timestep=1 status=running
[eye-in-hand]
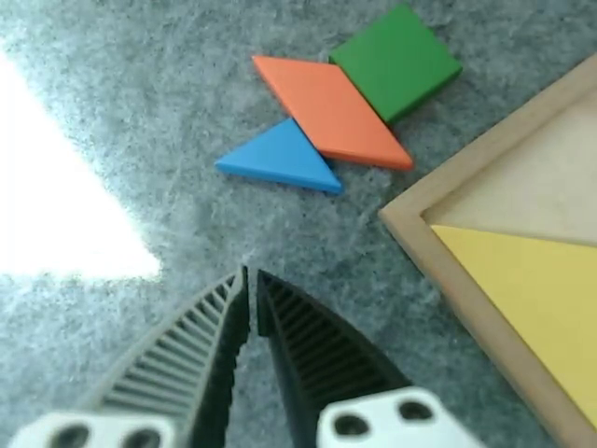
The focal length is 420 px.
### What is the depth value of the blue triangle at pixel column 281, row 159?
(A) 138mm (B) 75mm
A

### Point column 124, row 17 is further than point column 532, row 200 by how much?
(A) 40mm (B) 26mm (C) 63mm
B

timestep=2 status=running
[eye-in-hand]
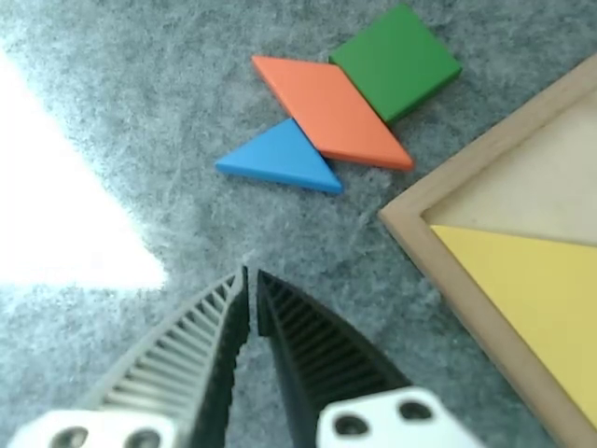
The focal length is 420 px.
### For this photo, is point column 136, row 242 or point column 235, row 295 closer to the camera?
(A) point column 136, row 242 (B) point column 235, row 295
B

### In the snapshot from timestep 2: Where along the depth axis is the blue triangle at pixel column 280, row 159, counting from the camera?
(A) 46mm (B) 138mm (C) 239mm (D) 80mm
B

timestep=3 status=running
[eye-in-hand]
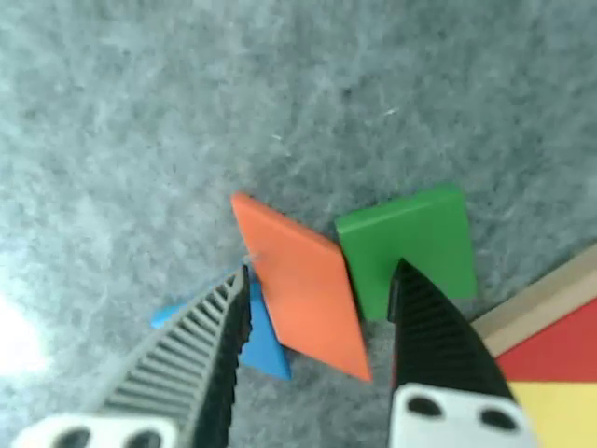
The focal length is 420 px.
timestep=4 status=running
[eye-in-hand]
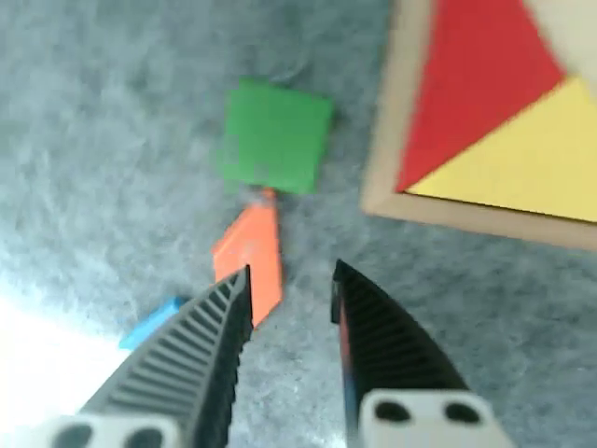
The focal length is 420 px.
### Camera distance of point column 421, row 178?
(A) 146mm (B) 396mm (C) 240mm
A

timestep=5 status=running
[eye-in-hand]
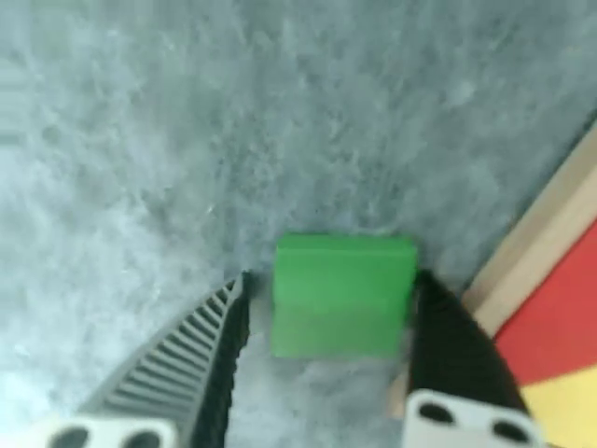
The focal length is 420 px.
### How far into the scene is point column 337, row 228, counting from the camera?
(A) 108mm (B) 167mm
A

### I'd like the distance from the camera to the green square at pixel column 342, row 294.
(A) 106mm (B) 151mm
A

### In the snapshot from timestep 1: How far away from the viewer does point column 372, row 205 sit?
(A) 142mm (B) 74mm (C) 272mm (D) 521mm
A

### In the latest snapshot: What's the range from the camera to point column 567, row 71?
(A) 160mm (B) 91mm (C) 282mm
B

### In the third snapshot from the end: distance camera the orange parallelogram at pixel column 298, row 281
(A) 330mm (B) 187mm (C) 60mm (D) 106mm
D

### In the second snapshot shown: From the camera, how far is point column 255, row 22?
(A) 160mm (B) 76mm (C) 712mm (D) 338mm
A

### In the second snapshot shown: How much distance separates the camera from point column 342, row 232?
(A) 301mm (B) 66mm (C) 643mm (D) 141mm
D

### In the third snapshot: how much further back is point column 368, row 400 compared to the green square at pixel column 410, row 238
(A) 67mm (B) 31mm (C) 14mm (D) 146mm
B

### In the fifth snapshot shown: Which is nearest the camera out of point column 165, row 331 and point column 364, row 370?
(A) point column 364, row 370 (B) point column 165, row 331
B

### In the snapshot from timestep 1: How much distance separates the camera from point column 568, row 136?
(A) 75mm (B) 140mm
B

